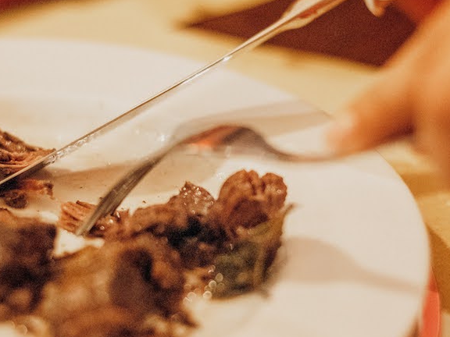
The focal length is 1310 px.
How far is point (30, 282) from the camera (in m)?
0.427
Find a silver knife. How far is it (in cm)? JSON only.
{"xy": [286, 22], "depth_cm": 48.6}
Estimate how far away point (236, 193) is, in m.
0.450
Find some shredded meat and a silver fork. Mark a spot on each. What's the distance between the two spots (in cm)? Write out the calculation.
Shredded meat: pixel (125, 268), depth ≈ 41.5 cm
Silver fork: pixel (197, 145), depth ≈ 49.7 cm
Offset across the image ≈ 4.8 cm
Depth offset = 49.7 - 41.5 = 8.2 cm
Total distance = √(offset across the image² + depth offset²) = √(4.8² + 8.2²) = 9.5 cm
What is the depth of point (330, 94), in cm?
57.5
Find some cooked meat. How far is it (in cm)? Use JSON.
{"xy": [116, 304], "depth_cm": 40.8}
